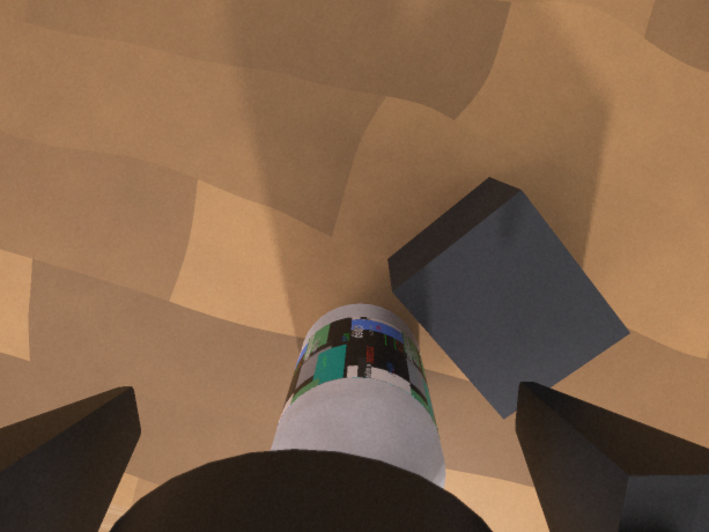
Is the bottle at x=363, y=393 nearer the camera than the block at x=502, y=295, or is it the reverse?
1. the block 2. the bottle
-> 2
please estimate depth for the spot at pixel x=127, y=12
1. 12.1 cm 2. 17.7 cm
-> 2
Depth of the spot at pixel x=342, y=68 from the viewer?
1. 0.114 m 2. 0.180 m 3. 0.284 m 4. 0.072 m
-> 2
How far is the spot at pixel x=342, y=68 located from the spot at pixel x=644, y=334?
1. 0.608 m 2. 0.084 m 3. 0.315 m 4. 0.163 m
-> 4
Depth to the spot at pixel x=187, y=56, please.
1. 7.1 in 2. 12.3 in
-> 1
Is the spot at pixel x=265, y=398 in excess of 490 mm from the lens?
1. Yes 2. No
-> 2
